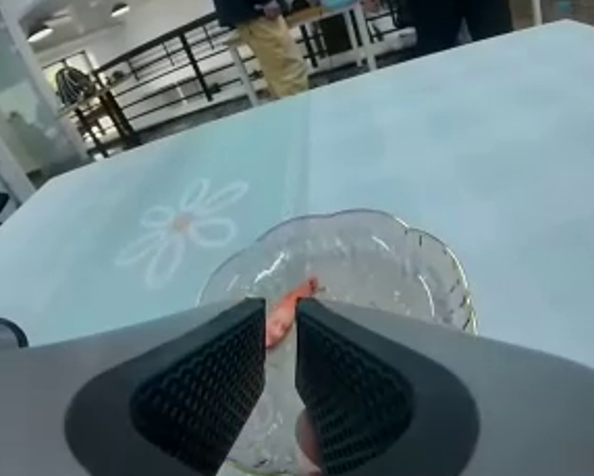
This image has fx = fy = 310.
Relative to the camera, is the plate located at (412, 260) farther off than the point at (345, 186)? Return JSON. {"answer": false}
closer to camera: the point at (202, 250) or the point at (352, 246)? Return JSON. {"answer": "point at (352, 246)"}
The point at (202, 250) and the plate located at (412, 260): distance? [mm] Roughly is fine. Return JSON. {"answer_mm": 182}
Please tell me whether the point at (507, 152) or the point at (426, 273) is farther from the camera. Return JSON. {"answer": "point at (507, 152)"}
